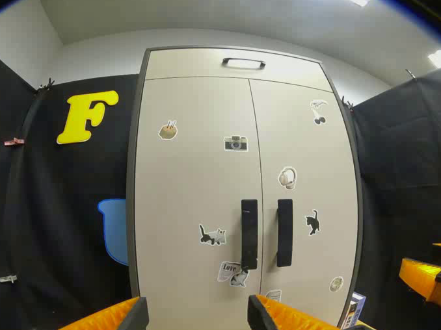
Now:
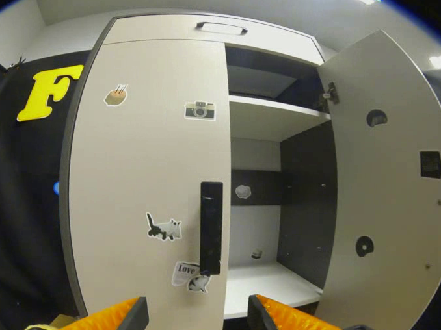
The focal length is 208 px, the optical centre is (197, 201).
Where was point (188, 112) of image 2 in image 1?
[226, 145]
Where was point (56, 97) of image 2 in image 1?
[94, 122]
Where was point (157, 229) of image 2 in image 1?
[207, 237]
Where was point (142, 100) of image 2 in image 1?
[189, 135]
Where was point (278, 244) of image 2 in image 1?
hidden
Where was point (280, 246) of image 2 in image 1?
hidden
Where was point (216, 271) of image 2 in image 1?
[253, 268]
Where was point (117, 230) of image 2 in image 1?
[175, 238]
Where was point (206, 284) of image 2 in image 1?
[244, 280]
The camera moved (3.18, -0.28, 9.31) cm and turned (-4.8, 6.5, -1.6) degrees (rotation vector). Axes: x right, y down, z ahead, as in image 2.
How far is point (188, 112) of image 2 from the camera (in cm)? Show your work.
Match in image 1: (226, 145)
Lens distortion: too large to triangulate
Depth by eye ≈ 29.2 cm
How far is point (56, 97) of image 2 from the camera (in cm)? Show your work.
Match in image 1: (94, 122)
Lens distortion: too large to triangulate
Depth by eye ≈ 57.4 cm
